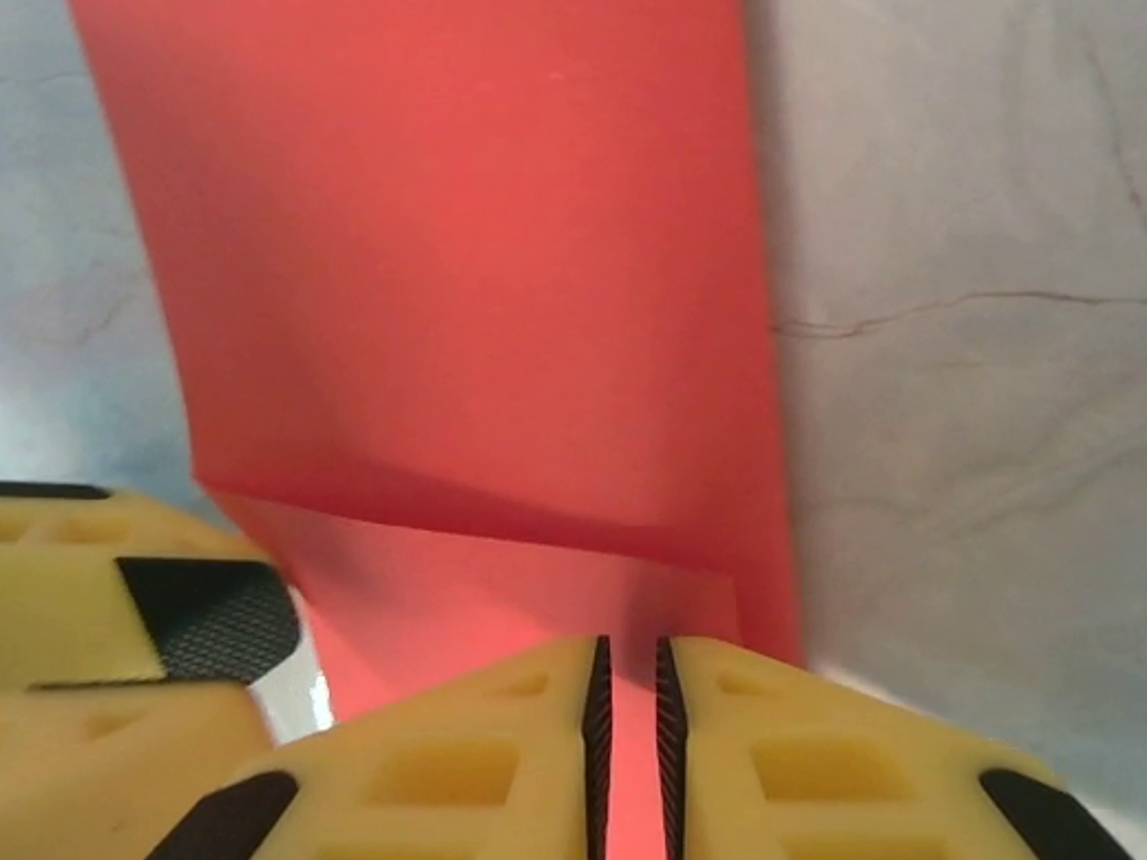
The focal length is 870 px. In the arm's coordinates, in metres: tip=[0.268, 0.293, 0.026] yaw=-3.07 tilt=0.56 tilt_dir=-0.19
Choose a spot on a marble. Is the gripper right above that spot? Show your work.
Marble: pixel (1044, 38)
Where the gripper would land: (683, 622)
Offset right in the image ≈ 0.032 m
Offset up in the image ≈ 0.064 m
Image right, in the arm's axes = (cos(yaw), sin(yaw)) = (cos(-3.07), sin(-3.07)) = (-0.997, -0.072)
Image up, in the arm's axes = (-sin(yaw), cos(yaw)) = (0.072, -0.997)
Move = offset right · image right + offset up · image up = 0.032 · (-0.997, -0.072) + 0.064 · (0.072, -0.997) = (-0.027, -0.066) m
Target = tip + move = (0.268, 0.293) + (-0.027, -0.066) = (0.241, 0.227) m
Length of the move = √((-0.027)² + (-0.066)²) = 0.071 m
Lined up (within 0.02 m)? 0.071 ≥ 0.02, so no
